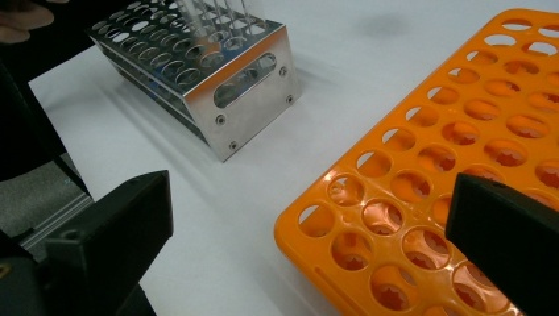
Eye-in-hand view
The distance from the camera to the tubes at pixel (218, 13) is 26 centimeters.
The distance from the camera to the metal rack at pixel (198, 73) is 21 centimeters.
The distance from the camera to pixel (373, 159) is 16 centimeters.
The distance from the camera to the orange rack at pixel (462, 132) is 16 centimeters.
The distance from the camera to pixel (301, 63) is 31 centimeters.
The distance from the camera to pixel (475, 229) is 8 centimeters.
